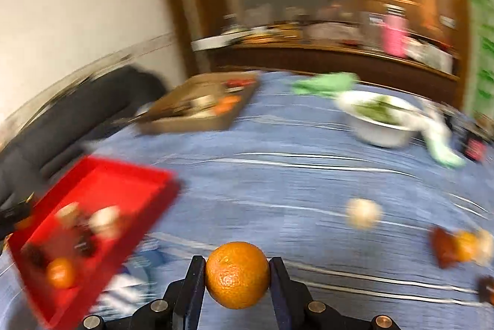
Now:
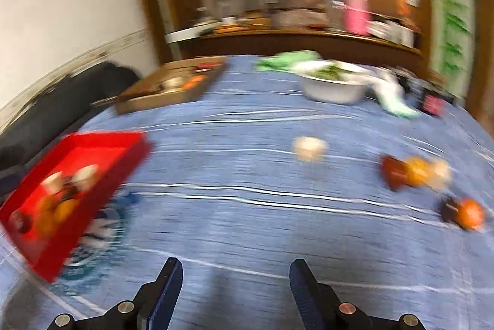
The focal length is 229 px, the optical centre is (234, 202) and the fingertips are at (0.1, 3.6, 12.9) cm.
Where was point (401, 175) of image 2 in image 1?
[451, 255]
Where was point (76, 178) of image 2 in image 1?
[96, 220]
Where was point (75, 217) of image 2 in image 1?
[94, 269]
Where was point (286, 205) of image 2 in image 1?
[336, 287]
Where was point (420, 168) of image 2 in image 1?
[468, 246]
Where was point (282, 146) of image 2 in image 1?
[330, 205]
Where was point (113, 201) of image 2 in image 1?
[137, 254]
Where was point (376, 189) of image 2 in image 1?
[425, 267]
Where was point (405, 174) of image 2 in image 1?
[454, 253]
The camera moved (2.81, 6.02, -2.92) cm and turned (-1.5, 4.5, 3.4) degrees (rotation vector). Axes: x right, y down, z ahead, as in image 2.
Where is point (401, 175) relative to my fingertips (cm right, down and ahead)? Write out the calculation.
Match in image 1: (451, 255)
Lens distortion: too large to triangulate
Estimated depth ≈ 18.1 cm
Right of the camera ≈ 16.5 cm
Down from the camera ≈ -2.7 cm
From the fingertips = (right, down, depth) - fingertips = (16.5, -2.7, 18.1) - (0.1, 3.6, 12.9) = (16.4, -6.3, 5.2) cm
Between the fingers? no
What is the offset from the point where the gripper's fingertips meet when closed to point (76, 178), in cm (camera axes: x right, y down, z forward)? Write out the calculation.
Match in image 1: (96, 220)
Lens distortion: too large to triangulate
Estimated depth ≈ 25.2 cm
Right of the camera ≈ -21.3 cm
Down from the camera ≈ -3.3 cm
From the fingertips = (right, down, depth) - fingertips = (-21.3, -3.3, 25.2) - (0.1, 3.6, 12.9) = (-21.4, -6.9, 12.3) cm
Between the fingers? no
